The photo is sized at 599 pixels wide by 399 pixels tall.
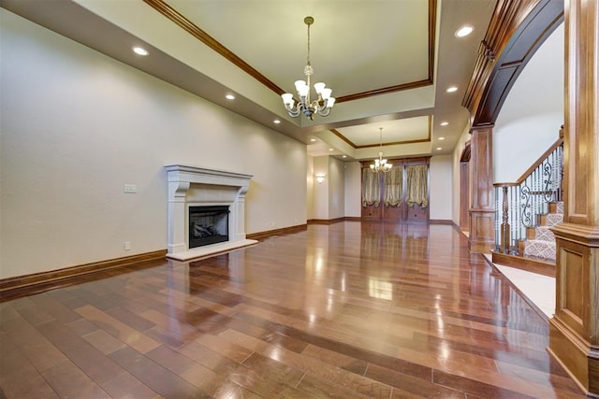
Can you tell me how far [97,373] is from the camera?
1.41 m

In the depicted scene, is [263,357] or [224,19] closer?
[263,357]

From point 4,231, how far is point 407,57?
5.98 meters

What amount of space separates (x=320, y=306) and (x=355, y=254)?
2.22 meters

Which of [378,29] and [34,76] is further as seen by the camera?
[378,29]

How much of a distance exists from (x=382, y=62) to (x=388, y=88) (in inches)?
42.3

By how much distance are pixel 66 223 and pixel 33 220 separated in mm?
303

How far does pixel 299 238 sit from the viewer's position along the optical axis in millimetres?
6125

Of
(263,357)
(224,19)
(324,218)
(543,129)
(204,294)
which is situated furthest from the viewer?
(324,218)

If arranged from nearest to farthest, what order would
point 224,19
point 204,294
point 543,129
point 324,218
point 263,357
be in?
point 263,357, point 204,294, point 224,19, point 543,129, point 324,218

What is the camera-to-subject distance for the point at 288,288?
2.72 meters

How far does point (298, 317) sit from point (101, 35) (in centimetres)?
404

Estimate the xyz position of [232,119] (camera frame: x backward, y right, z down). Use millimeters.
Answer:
(-5531, -1527, -1837)

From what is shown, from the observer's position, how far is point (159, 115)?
13.5 ft

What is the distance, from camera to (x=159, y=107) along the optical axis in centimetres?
411

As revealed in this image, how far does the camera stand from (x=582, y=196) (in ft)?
4.57

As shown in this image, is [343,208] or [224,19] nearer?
[224,19]

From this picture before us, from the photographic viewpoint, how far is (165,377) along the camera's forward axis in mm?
1377

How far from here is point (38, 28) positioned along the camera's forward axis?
2.85 m

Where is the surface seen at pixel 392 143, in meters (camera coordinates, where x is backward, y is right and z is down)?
(-10.14, 3.90, -2.35)

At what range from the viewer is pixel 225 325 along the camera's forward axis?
6.33ft

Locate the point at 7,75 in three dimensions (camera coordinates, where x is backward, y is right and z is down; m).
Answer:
(-2.65, -3.20, -1.36)

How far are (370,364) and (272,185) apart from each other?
5.69m
